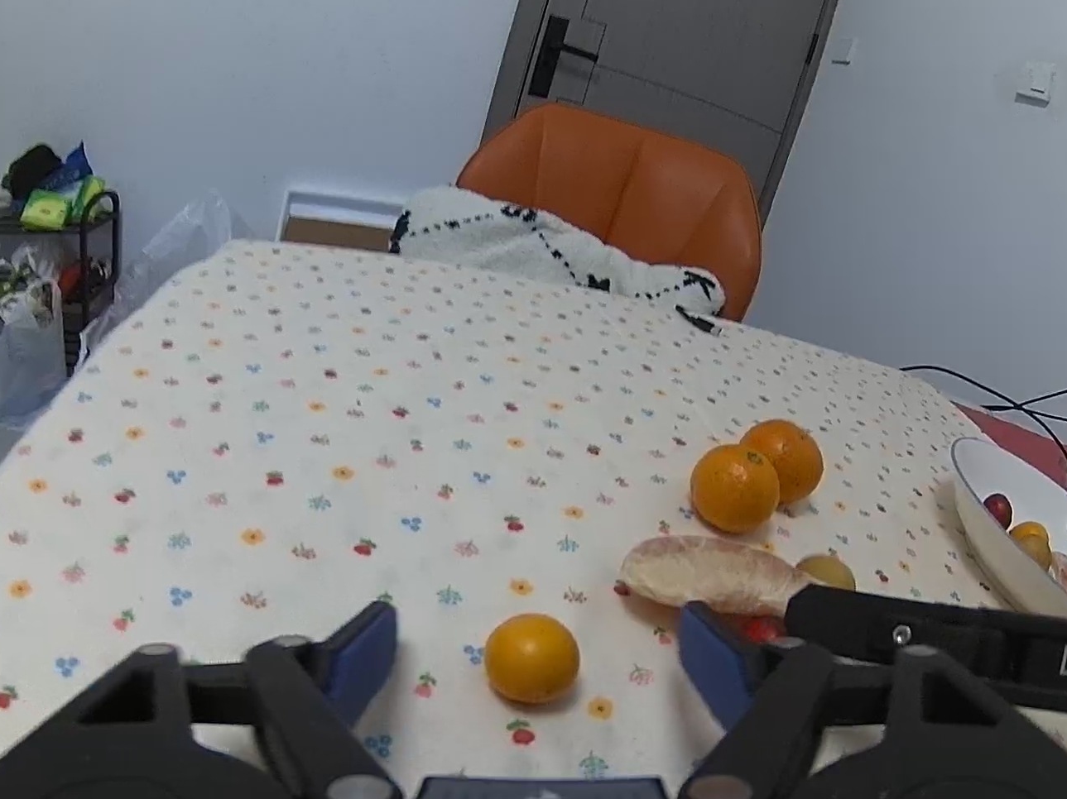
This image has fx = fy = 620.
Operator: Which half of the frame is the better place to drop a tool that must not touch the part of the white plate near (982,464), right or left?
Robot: Left.
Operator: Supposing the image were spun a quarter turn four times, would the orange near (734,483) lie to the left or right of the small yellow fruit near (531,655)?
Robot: Right.
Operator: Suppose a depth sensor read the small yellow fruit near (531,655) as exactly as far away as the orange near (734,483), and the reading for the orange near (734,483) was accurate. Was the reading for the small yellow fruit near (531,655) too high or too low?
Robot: Too high.
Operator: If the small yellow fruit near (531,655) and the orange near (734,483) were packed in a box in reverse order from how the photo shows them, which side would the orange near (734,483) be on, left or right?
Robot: Left.
